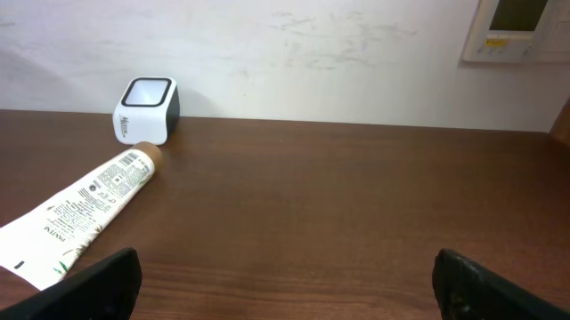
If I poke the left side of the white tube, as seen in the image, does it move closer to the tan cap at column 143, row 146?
yes
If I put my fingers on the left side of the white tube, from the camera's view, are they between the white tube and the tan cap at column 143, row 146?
no
